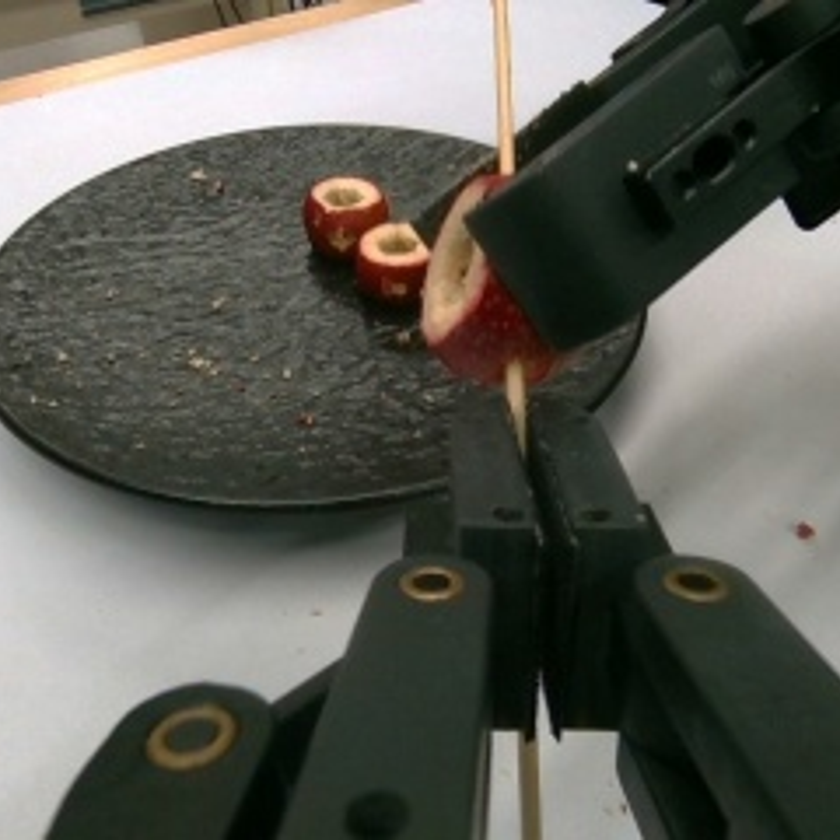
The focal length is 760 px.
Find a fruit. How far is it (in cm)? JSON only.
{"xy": [344, 204], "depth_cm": 27.1}
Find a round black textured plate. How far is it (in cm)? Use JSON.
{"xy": [187, 358], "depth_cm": 22.6}
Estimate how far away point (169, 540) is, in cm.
19.2
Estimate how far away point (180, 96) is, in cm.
40.0
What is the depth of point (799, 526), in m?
0.199
